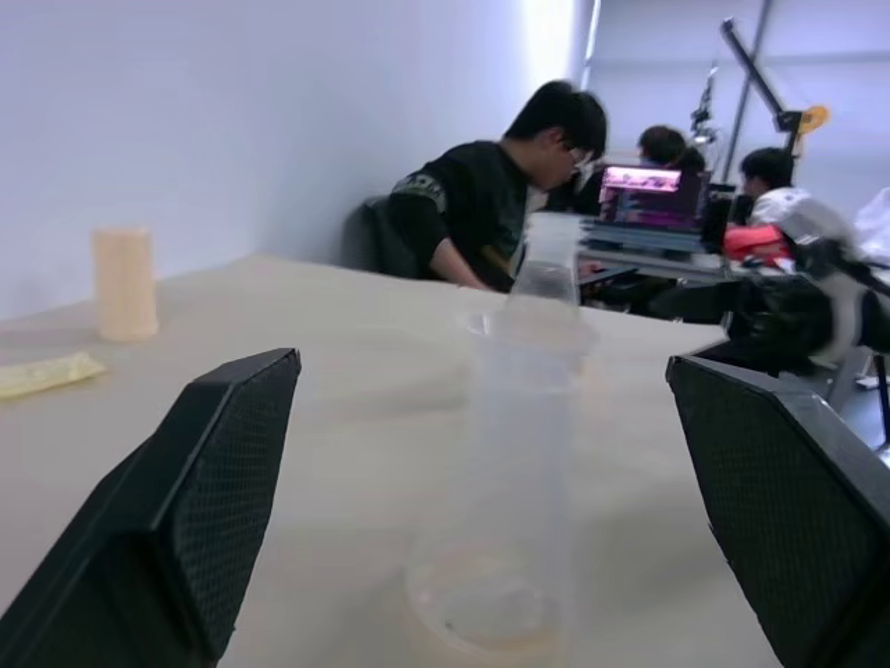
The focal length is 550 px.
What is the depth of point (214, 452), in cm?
6.6
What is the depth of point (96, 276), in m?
0.496
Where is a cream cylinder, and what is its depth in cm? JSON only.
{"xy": [121, 249], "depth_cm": 48.7}
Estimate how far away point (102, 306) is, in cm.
49.7
